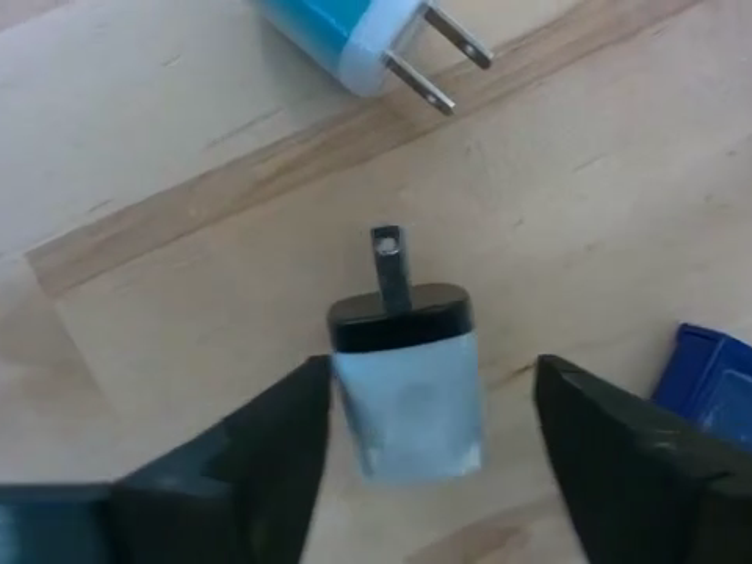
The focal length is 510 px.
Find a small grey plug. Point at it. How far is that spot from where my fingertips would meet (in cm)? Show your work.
Where the fingertips would meet: pixel (438, 375), depth: about 11.0 cm
Small grey plug: pixel (408, 390), depth: about 9.5 cm
Ahead = object depth - fingertip depth = 9.5 - 11.0 = -1.5 cm
Right of the fingertips: about -0.7 cm
Down from the fingertips: about 0.0 cm
Distance = sqrt(ahead^2 + right^2 + down^2) = sqrt((-1.5)^2 + (-0.7)^2 + 0.0^2) = 1.7 cm
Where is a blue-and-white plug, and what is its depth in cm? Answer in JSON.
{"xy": [354, 32], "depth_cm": 8.8}
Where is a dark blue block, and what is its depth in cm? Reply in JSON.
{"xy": [740, 390], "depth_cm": 11.6}
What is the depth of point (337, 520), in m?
0.129
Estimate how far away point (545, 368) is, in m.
0.101
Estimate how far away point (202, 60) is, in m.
0.112
